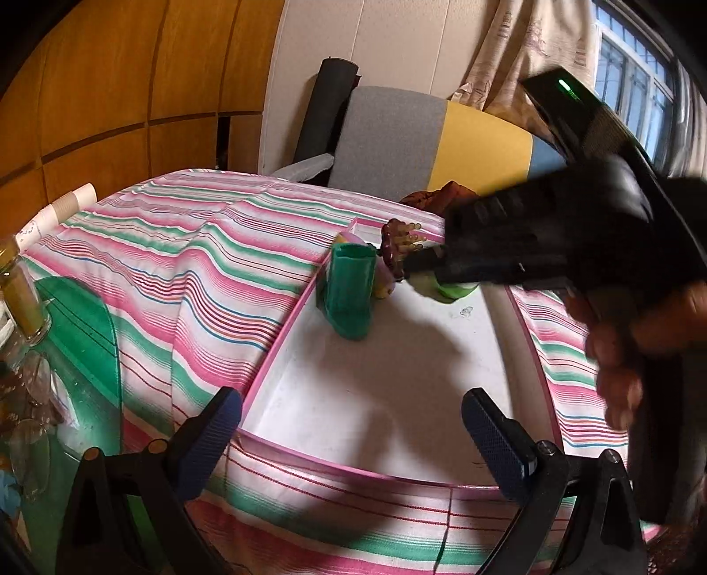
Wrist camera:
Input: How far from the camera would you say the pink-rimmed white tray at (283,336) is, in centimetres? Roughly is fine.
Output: 17cm
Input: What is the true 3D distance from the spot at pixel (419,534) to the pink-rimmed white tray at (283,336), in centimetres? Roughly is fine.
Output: 14cm
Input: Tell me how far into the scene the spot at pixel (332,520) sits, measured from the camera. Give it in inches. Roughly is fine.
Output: 4in
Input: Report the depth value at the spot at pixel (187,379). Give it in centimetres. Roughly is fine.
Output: 15cm
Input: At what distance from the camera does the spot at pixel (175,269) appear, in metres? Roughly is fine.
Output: 0.24m
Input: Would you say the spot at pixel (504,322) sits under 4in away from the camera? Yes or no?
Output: No
